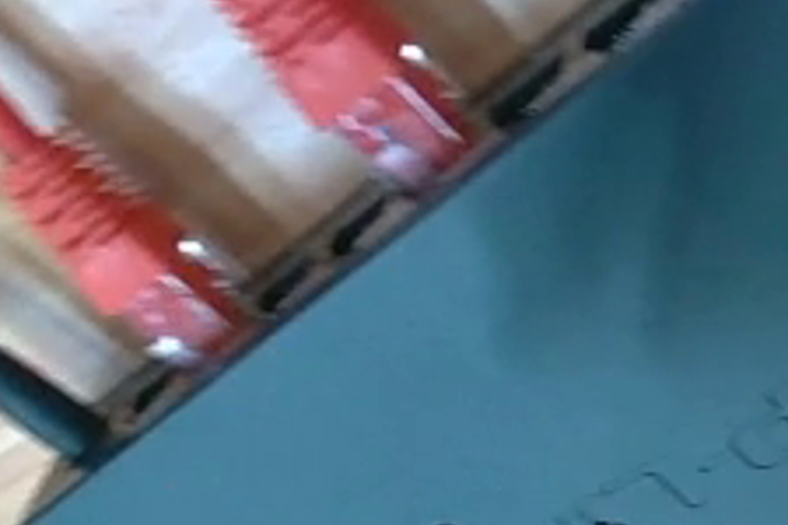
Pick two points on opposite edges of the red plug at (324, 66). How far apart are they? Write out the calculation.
Actual size ≈ 1.4 cm
Opposite edges: (292, 95), (385, 15)
Size in pixels = √((385 − 292)² + (95 − 15)²) = 123 px
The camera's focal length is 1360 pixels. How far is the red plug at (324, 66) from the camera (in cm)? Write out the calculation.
Depth = focal length × actual size / size in pixels = 1360 × 1.4 / 123 = 15.5 cm
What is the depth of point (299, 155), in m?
0.175
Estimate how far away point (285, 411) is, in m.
0.170
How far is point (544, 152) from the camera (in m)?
0.142
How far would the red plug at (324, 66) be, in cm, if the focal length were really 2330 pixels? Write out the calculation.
Depth = focal length × actual size / size in pixels = 2330 × 1.4 / 123 = 26.5 cm
